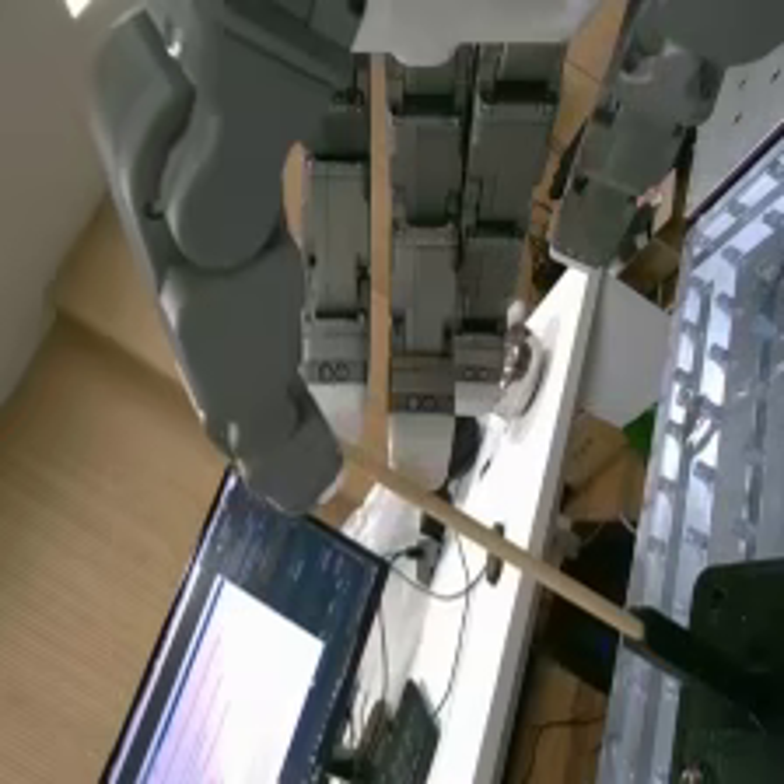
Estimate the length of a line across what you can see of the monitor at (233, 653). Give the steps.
Real span ≈ 32.5 cm
Edges: (167, 626), (348, 700)
Span in the image = √((348 - 167)² + (700 - 626)²) = 196 px
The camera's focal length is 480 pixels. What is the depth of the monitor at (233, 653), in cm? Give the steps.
Depth = focal length × real span / span in the image = 480 × 32.5 / 196 = 79.6 cm
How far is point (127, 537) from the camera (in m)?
2.385
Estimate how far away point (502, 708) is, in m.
0.487
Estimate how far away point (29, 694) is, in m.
2.145
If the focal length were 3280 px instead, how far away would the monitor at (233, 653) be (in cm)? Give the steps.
Depth = focal length × real span / span in the image = 3280 × 32.5 / 196 = 543.9 cm
